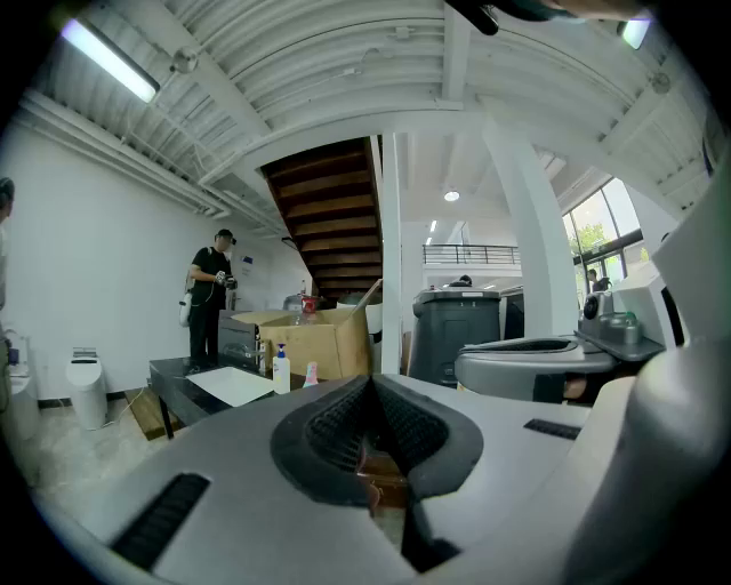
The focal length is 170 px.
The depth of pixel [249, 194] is 2.05 m.
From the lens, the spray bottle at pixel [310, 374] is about 0.46 m away.
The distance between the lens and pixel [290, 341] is 0.82 m.
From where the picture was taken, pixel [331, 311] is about 1.37 m away.
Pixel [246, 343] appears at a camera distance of 1.20 m.
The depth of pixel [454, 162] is 2.15 m.
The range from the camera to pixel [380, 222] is 2.09 m.
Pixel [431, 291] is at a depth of 1.04 m.
